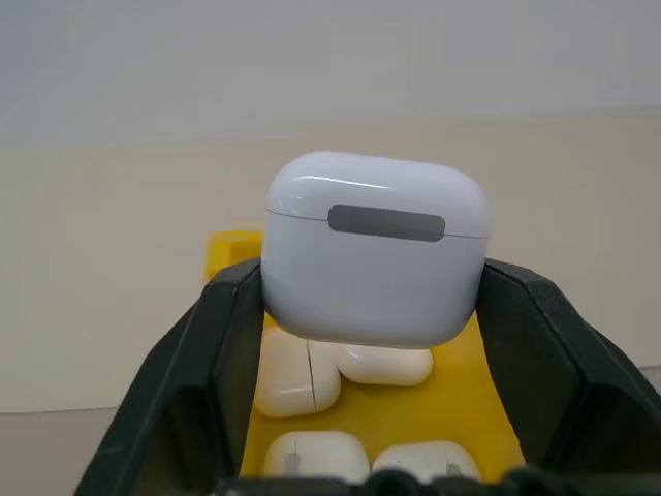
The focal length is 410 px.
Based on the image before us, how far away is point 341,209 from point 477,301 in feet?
0.131

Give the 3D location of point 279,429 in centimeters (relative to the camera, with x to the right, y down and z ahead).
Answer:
(-2.4, 8.4, 18.8)

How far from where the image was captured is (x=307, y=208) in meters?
0.083

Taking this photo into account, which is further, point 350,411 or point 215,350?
point 350,411

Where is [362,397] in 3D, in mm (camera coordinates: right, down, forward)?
(16, 74, 201)

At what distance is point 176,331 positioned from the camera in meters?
0.068

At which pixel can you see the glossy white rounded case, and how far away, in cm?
[374, 249], 8.5 cm

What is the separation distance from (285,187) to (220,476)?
0.179ft

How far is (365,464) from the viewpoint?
16.1 cm

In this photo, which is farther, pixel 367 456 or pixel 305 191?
pixel 367 456

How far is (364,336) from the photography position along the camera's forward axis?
90 mm

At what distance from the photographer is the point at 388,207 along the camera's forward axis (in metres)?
0.084

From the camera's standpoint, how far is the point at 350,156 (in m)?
0.090

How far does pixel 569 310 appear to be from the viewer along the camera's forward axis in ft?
0.228

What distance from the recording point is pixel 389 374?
0.193 meters

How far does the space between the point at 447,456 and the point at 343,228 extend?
12.0 centimetres

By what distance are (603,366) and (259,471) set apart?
0.507ft
